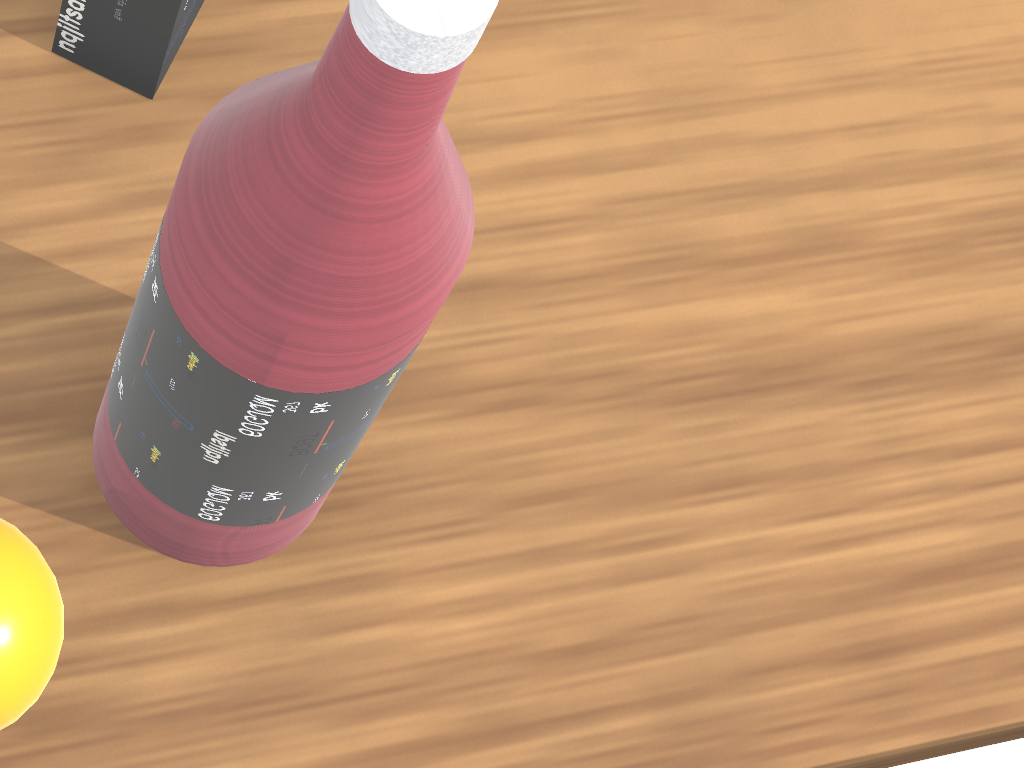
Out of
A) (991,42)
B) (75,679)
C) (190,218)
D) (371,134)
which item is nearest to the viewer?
(371,134)

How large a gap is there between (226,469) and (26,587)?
6.5 centimetres

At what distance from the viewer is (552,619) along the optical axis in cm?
85.1

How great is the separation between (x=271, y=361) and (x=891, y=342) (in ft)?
1.016

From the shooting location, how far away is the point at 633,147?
92.2 centimetres

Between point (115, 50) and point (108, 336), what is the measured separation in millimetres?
93

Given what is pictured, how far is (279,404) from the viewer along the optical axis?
701 millimetres

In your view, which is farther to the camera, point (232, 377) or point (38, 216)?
point (38, 216)

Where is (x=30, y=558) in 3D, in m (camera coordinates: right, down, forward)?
(-0.137, 0.050, 0.759)

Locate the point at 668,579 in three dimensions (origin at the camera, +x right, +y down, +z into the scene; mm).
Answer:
(51, 63, 866)

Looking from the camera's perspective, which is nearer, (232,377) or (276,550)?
(232,377)

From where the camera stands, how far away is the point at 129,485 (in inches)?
31.45

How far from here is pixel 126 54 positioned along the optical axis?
2.823 feet

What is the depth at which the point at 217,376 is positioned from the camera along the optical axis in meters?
0.697

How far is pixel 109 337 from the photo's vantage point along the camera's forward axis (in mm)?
847

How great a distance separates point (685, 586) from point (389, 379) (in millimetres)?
190

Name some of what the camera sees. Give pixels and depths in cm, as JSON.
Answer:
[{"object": "bottle", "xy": [290, 285], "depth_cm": 64.9}]

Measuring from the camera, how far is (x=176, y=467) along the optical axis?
762 mm
